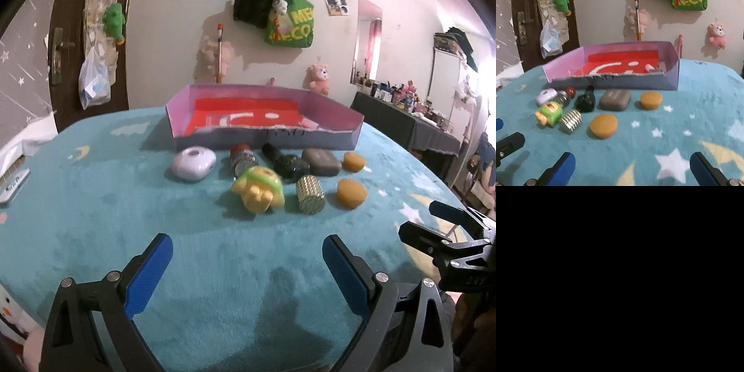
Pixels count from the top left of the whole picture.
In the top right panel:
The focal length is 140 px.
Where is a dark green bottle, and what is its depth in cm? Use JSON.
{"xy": [586, 101], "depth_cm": 21.7}
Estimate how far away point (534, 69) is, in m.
0.53
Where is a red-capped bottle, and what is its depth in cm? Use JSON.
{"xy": [567, 95], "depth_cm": 23.9}
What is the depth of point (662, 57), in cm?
41.6
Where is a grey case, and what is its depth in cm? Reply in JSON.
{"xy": [615, 100], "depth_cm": 21.5}
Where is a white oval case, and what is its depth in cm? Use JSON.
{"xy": [546, 95], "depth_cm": 24.8}
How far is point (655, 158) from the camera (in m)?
0.14
